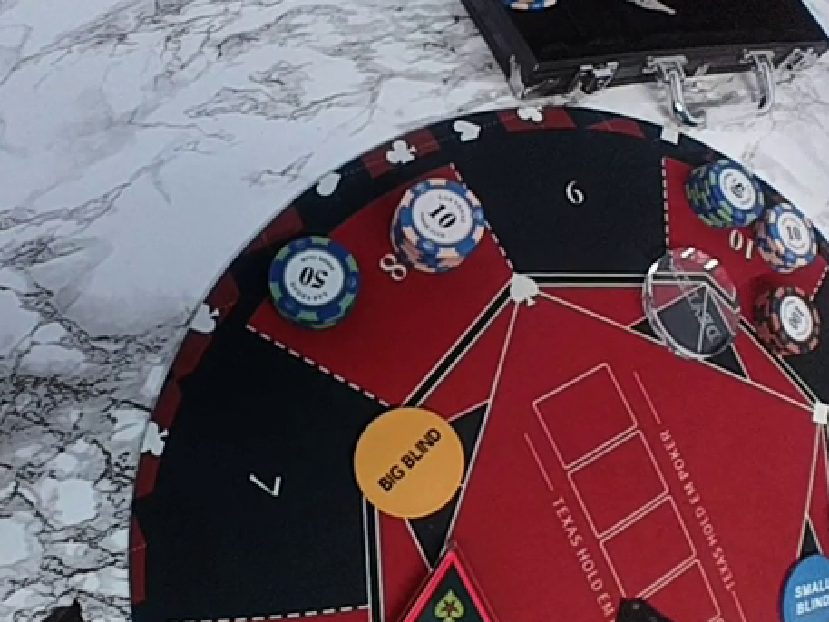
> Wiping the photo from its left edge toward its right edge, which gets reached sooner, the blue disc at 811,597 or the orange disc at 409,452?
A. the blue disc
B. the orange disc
B.
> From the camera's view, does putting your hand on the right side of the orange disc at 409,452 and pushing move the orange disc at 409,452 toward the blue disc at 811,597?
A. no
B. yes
A.
